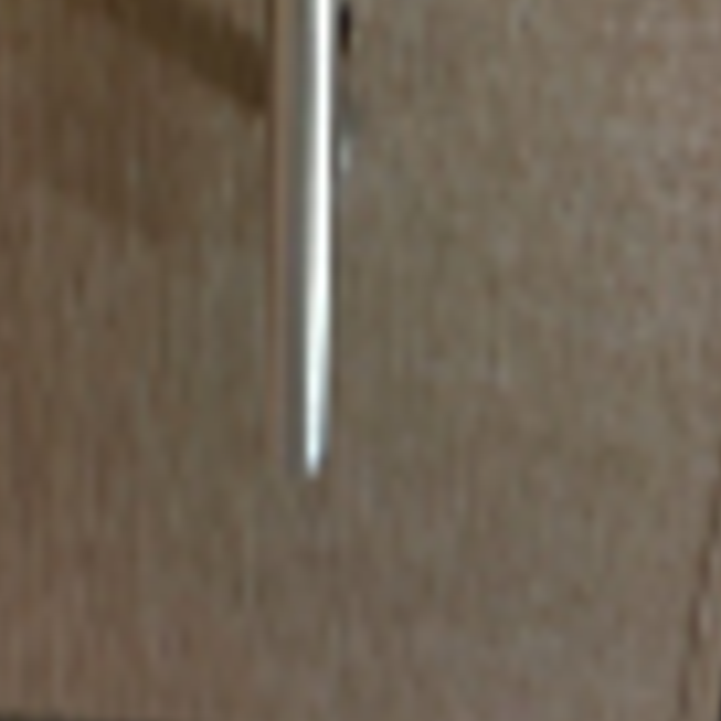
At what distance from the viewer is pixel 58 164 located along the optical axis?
0.855 feet

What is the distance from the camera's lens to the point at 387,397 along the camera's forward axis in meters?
0.28

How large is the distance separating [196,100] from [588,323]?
87mm

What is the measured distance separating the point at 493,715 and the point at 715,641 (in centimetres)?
5.6

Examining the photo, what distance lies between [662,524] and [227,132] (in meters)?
0.12

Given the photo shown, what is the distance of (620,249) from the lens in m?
0.26

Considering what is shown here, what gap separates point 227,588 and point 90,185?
8.6cm

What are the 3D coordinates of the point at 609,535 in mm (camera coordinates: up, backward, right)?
(-30, -297, 57)

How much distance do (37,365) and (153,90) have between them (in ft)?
0.19

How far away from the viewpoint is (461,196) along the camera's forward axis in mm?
259

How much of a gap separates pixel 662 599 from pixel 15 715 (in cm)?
16.0

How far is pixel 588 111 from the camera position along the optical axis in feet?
0.82

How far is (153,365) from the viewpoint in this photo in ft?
0.93

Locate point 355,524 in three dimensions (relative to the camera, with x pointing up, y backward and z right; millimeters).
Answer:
(-28, -300, -1)

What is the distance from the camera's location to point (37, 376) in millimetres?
285

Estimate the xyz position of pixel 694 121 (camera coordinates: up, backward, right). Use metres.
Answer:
(0.034, -0.249, 0.064)

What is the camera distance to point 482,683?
321mm

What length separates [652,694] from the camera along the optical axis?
0.32 meters
